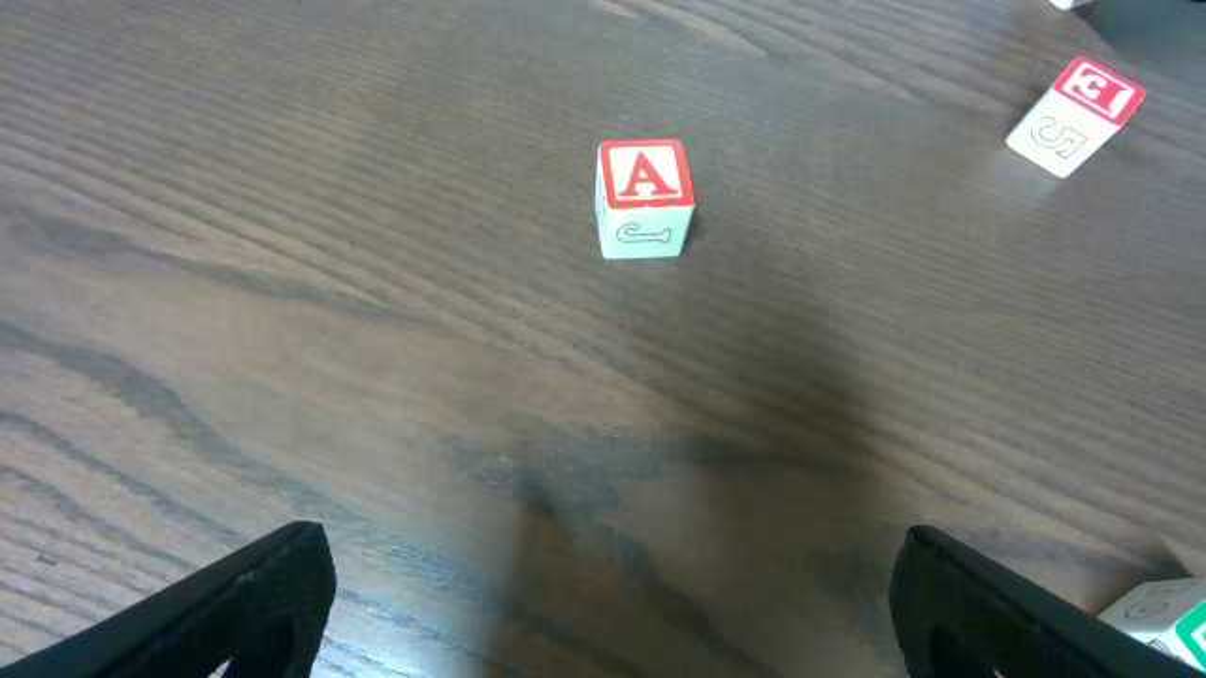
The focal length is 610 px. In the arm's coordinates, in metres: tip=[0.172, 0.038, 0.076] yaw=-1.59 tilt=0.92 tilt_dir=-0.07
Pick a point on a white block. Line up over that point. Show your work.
White block: pixel (643, 185)
Going straight down, the gripper lands at: (583, 595)
Gap right in the image ≈ 0.017 m
Gap up in the image ≈ 0.125 m
Image right, in the arm's axes = (cos(yaw), sin(yaw)) = (cos(-1.59), sin(-1.59)) = (-0.019, -1.000)
Image up, in the arm's axes = (-sin(yaw), cos(yaw)) = (1.000, -0.019)
Move = gap right * image right + gap up * image up = 0.017 * (-0.019, -1.000) + 0.125 * (1.000, -0.019) = (0.125, -0.019) m
Goal = tip + move = (0.172, 0.038) + (0.125, -0.019) = (0.297, 0.019) m
Length of the move = sqrt(0.125^2 + (-0.019)^2) = 0.126 m
Already lined up (within 0.02 m)? 0.126 >= 0.02, so no
